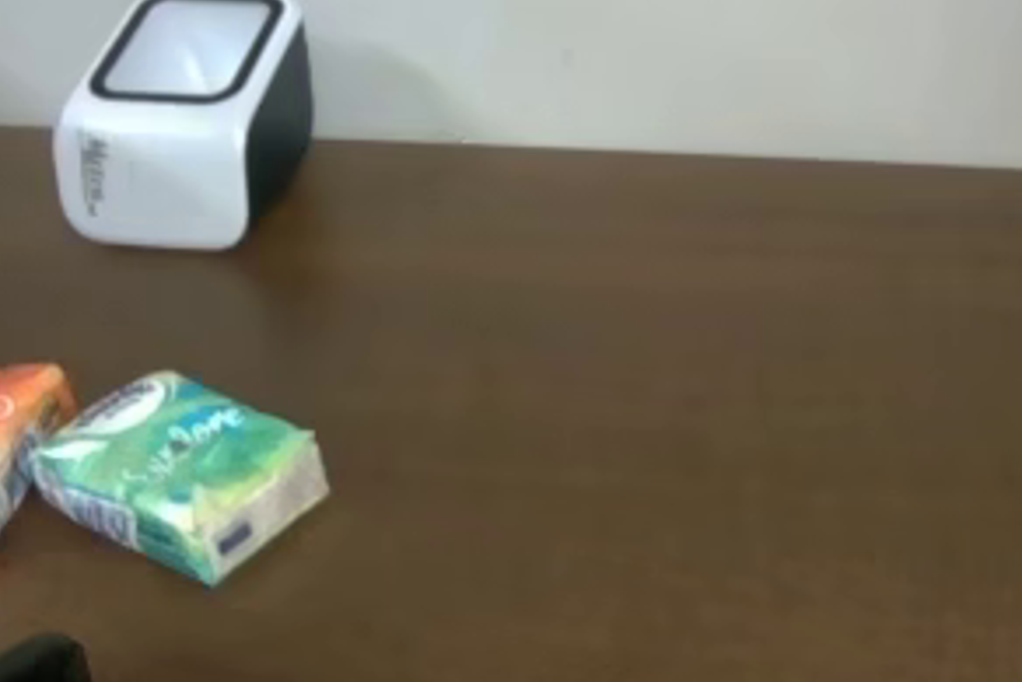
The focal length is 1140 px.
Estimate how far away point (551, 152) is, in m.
0.64
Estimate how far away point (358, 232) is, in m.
0.55
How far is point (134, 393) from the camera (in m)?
0.38
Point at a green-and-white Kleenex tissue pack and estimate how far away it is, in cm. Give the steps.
Position in the image: (180, 473)
Endpoints: (73, 423), (292, 524)
Apparent span = √((292 - 73)² + (524 - 423)²) = 241 px
True span ≈ 7.8 cm
Depth = focal length × true span / apparent span = 1140 × 7.8 / 241 = 36.9 cm
